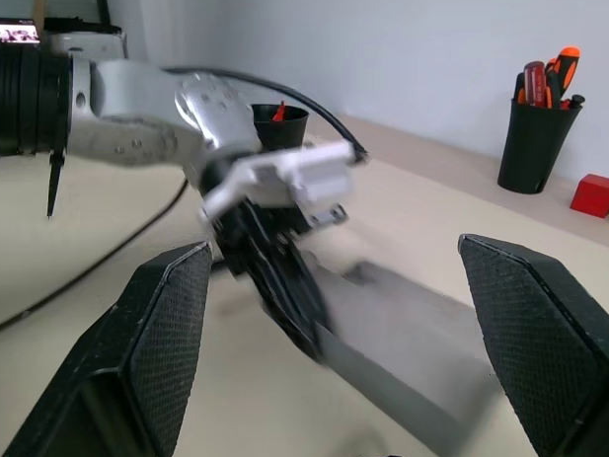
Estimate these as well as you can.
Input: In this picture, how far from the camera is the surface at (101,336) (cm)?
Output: Close to 6.1 cm.
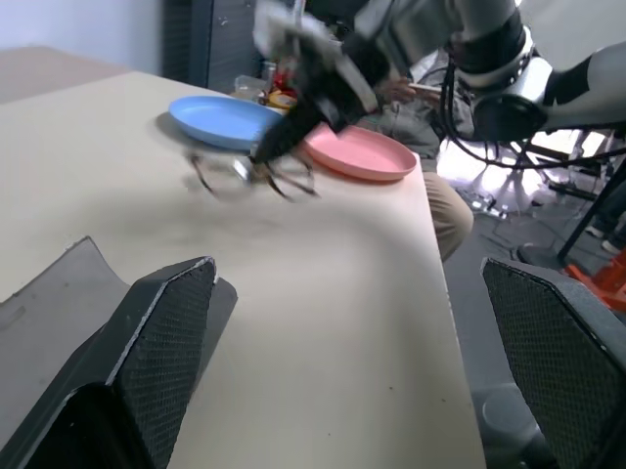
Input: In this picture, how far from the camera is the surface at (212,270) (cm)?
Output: Close to 9.9 cm.
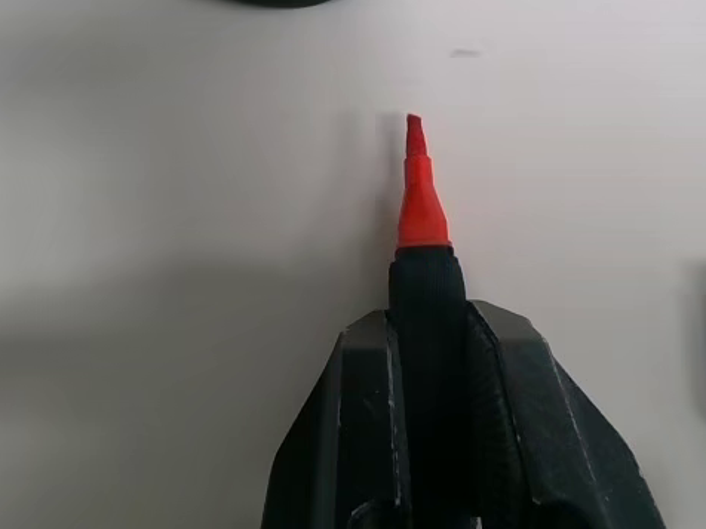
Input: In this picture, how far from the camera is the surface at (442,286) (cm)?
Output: Close to 9.2 cm.
